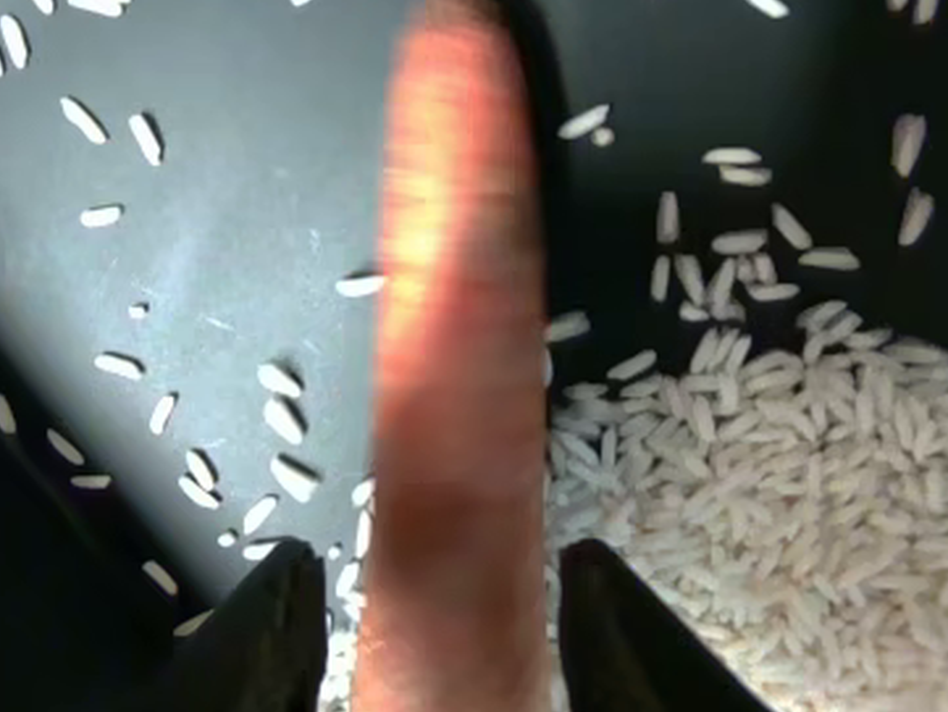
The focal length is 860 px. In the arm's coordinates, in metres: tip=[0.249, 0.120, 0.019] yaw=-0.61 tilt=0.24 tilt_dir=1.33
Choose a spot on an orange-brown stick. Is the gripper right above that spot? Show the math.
Orange-brown stick: at (463, 266)
Where the gripper would land: (430, 540)
Offset right in the image ≈ 0.003 m
Offset up in the image ≈ 0.032 m
Image right, in the arm's axes = (cos(yaw), sin(yaw)) = (cos(-0.61), sin(-0.61)) = (0.820, -0.573)
Image up, in the arm's axes = (-sin(yaw), cos(yaw)) = (0.573, 0.820)
Move = offset right × image right + offset up × image up = 0.003 × (0.820, -0.573) + 0.032 × (0.573, 0.820) = (0.021, 0.025) m
New position = tip + move = (0.249, 0.120) + (0.021, 0.025) = (0.270, 0.145) m
Distance to move = √(0.021² + 0.025²) = 0.033 m
Lined up (within 0.02 m)? 0.033 ≥ 0.02, so no
